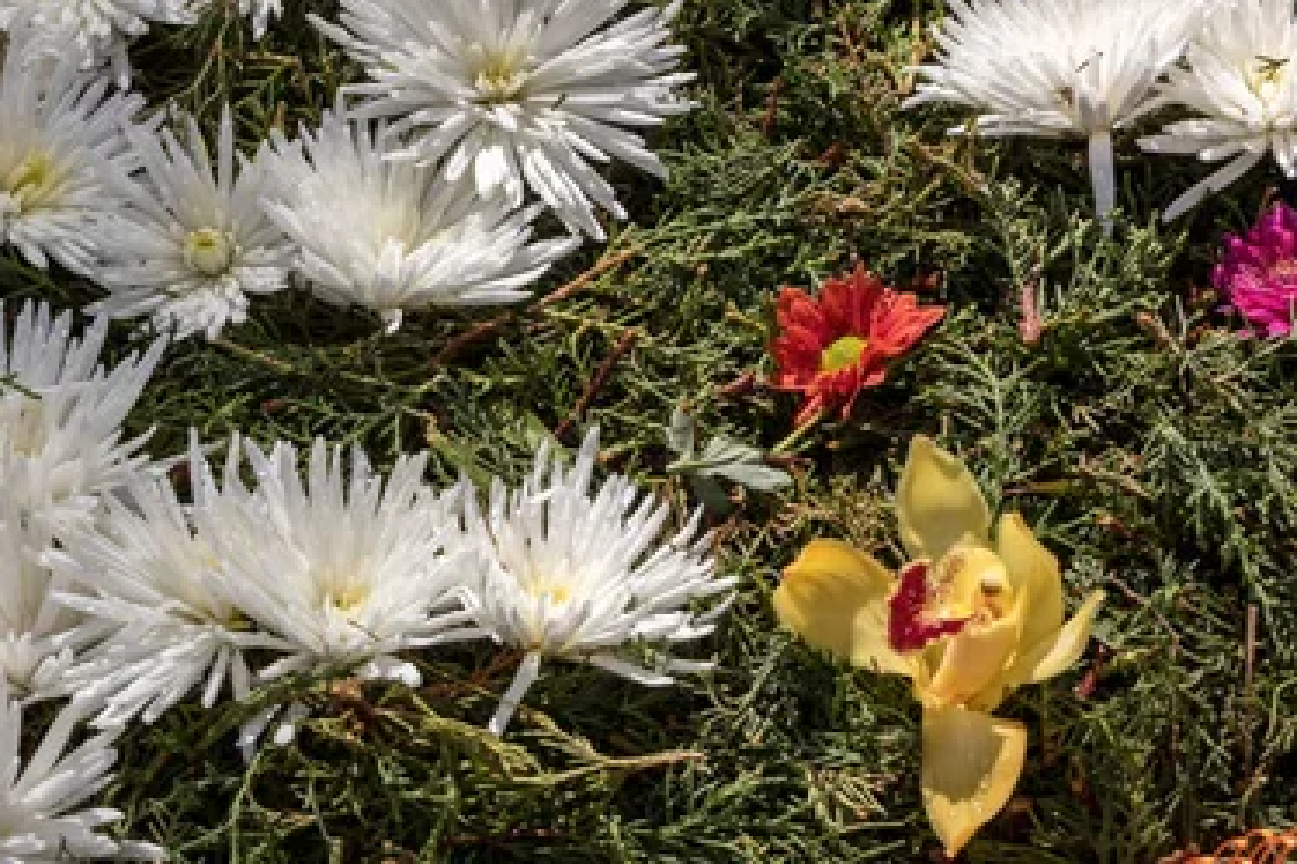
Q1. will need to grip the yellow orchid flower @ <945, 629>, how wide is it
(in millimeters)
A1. 93 millimeters

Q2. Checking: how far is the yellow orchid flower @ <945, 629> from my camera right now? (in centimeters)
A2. 98.0 centimeters

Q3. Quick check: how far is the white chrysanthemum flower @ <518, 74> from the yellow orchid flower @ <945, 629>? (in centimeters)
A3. 19.1 centimeters

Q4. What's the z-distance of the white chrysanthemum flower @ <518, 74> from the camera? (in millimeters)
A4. 1070 millimeters

